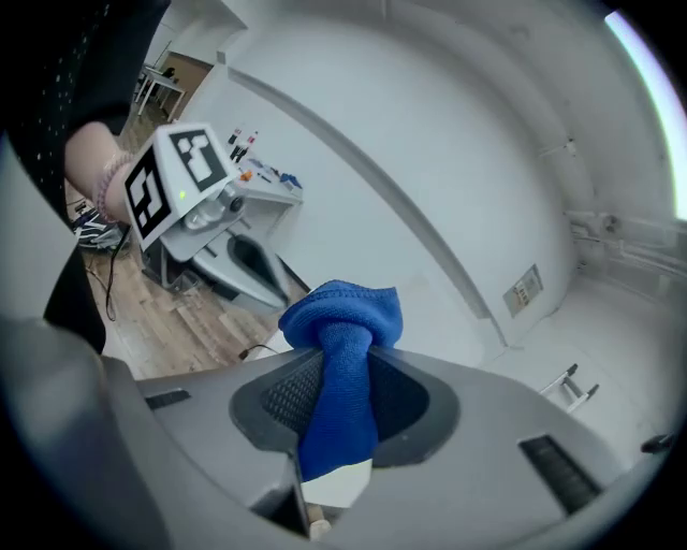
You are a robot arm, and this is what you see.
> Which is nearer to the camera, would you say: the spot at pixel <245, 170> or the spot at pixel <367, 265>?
spot at pixel <245, 170>
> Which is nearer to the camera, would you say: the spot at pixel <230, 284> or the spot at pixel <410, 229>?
spot at pixel <230, 284>
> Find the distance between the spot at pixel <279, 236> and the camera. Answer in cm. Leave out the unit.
178
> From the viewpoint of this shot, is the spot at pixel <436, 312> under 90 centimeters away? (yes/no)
no
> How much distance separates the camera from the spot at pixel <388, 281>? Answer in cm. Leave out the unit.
168
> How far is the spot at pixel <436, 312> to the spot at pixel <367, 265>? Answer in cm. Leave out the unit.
95
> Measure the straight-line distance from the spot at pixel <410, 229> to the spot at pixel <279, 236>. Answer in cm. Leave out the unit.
143
